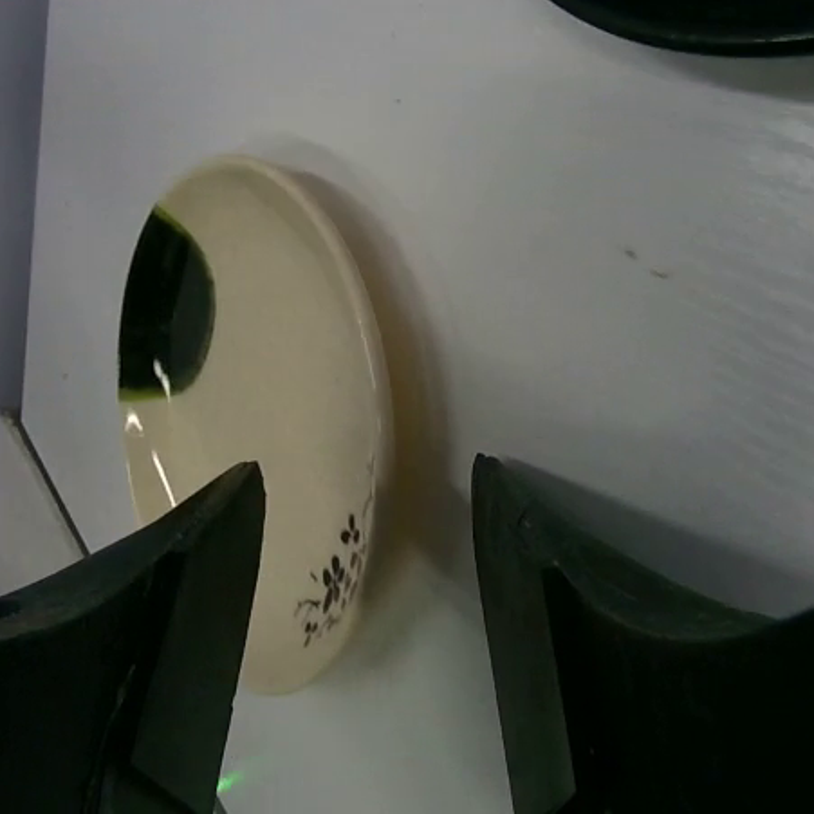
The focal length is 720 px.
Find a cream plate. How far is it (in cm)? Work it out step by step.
Position in the image: (287, 394)
Opposite edges: (228, 157), (285, 690)
Apparent size = √((285 − 228)² + (690 − 157)²) = 536 px
True size ≈ 14.4 cm
Distance from the camera = focal length × true size / apparent size = 720 × 14.4 / 536 = 19.3 cm
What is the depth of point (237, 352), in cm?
21.0
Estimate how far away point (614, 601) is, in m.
0.078
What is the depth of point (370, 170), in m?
0.170
